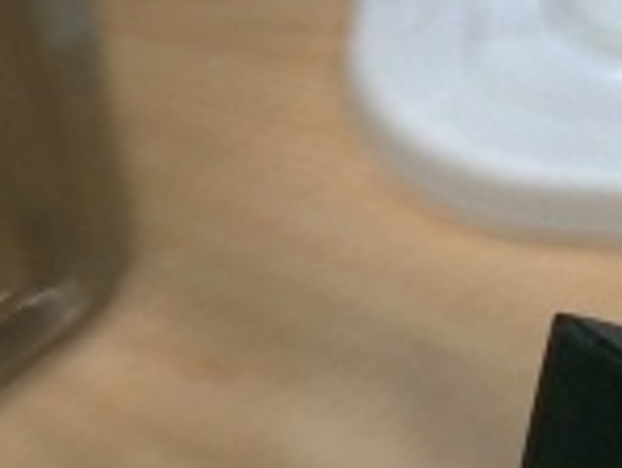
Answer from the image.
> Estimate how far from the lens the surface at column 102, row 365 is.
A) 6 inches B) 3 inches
A
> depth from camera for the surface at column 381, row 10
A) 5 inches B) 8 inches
B
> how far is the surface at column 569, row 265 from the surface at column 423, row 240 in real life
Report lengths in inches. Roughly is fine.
1 inch
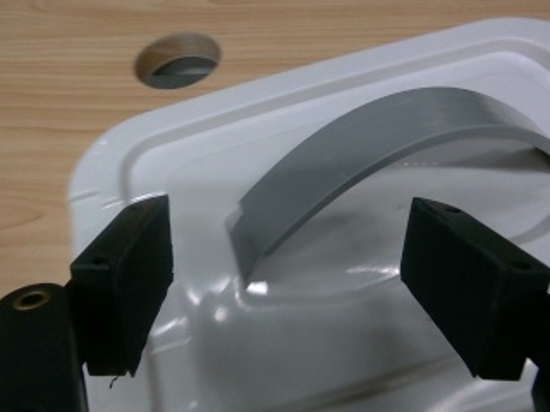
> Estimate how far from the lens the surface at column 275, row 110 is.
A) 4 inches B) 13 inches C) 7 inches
C
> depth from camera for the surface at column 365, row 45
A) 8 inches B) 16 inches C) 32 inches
A
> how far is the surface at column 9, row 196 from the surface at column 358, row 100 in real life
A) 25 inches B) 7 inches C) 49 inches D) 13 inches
B
